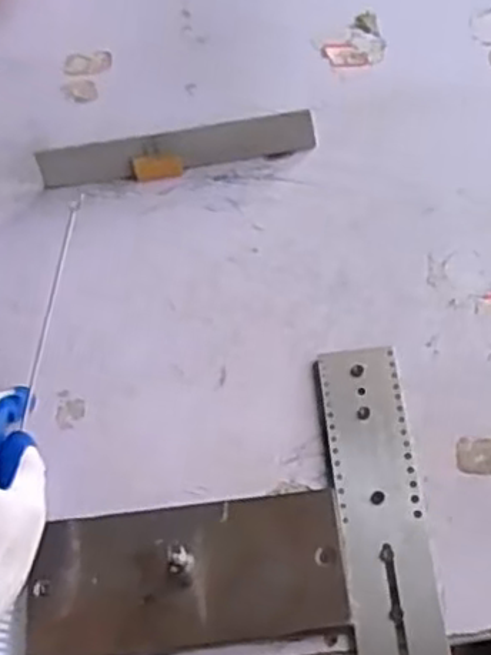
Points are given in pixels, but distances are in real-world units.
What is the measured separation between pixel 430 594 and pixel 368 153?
0.326 meters

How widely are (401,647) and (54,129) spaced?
462mm

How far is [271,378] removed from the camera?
57.5 centimetres

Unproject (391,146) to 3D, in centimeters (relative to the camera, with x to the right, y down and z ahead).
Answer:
(10.9, -13.5, 66.1)

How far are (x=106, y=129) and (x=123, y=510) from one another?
0.317 metres

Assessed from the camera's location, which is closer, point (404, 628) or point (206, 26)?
point (404, 628)

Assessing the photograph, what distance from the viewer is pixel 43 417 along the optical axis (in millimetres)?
570

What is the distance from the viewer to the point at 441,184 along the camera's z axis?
0.637m

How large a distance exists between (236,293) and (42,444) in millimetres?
162

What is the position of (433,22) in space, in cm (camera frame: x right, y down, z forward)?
(15.3, -24.9, 72.2)

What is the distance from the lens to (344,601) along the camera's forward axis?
0.489 meters

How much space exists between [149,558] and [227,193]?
0.911 ft

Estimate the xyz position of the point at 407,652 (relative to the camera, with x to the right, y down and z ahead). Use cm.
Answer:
(8.8, 17.7, 47.7)

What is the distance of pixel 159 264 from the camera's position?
62.2 centimetres

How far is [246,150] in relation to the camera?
2.171ft

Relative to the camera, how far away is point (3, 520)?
0.466 metres

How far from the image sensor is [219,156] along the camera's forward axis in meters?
0.665

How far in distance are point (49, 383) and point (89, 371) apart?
26 mm

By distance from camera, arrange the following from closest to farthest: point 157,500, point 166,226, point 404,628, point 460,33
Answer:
point 404,628 → point 157,500 → point 166,226 → point 460,33

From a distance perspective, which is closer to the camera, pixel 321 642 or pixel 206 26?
pixel 321 642

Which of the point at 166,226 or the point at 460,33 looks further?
the point at 460,33

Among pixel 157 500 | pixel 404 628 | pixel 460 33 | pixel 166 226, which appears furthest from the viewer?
pixel 460 33

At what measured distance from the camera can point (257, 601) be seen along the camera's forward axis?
49.3 cm
